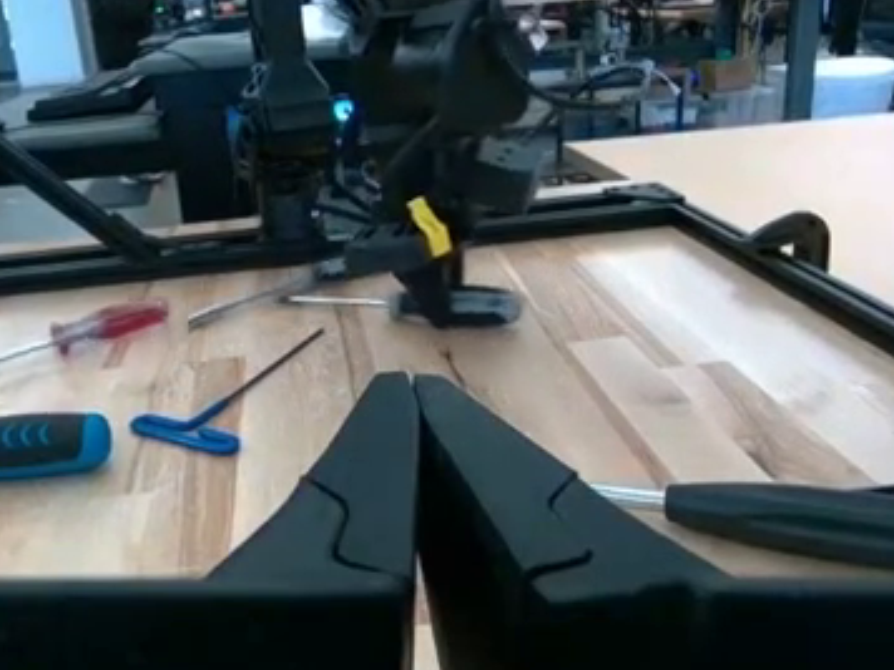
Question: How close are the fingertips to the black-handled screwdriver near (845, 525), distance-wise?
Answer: 29.8cm

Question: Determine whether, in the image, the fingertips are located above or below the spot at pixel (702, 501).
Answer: above

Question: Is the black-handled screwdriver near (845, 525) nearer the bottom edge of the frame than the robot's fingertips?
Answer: yes

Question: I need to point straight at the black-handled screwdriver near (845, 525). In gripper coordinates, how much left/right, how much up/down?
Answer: 19.1cm to the right; 15.1cm down

